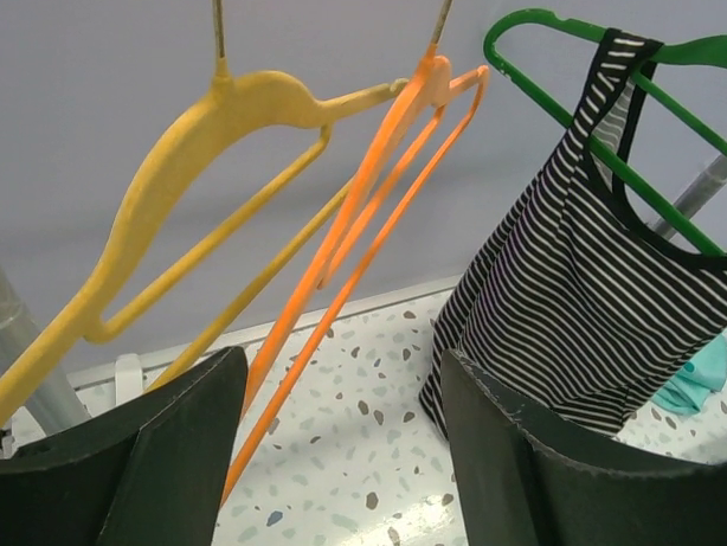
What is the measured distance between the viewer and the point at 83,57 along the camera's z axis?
0.32m

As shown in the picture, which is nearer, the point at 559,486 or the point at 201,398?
the point at 559,486

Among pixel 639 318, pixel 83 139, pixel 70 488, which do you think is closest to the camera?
pixel 70 488

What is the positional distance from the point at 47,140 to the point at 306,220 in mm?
256

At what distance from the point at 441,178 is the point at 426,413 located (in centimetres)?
30.3

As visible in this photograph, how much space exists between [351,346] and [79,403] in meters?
0.41

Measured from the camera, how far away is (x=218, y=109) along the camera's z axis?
14.4 cm

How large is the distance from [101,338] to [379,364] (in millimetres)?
504

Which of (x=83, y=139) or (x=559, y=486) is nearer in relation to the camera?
(x=559, y=486)

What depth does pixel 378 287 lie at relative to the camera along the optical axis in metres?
0.70

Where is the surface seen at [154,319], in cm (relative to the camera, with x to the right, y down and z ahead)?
(-24.9, 5.5, 55.0)

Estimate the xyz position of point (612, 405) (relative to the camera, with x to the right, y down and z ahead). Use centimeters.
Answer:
(28.3, 15.1, 51.5)

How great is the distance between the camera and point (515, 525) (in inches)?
3.06

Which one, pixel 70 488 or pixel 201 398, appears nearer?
pixel 70 488

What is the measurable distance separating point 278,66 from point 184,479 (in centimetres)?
35.6

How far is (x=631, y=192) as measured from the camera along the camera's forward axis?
41.4cm

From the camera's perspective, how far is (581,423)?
534 mm

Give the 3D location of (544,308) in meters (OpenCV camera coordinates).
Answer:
(0.188, 0.037, 0.477)

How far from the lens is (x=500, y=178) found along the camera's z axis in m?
0.63

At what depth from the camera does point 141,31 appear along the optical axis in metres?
0.32

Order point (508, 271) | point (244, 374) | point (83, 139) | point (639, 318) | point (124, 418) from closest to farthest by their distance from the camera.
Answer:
point (124, 418), point (244, 374), point (83, 139), point (639, 318), point (508, 271)

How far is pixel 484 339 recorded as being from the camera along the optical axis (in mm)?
515

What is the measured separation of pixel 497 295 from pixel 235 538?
37.4 centimetres
